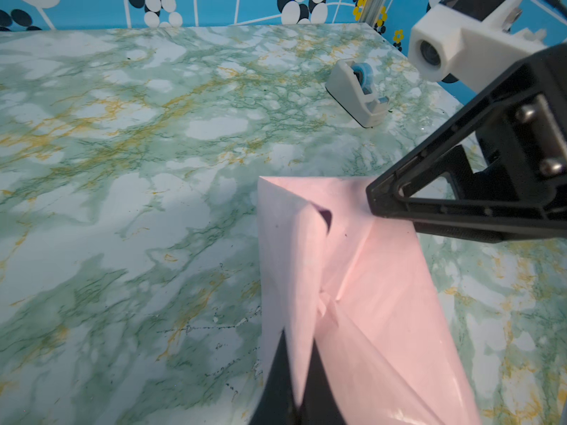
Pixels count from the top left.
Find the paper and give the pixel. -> 382,294
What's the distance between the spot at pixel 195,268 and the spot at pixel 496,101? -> Just about 24cm.
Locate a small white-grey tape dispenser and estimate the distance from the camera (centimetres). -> 358,90, 38cm
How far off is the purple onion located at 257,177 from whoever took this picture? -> No purple onion in view, so I can't say.
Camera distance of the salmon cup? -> I can't spot any salmon cup.
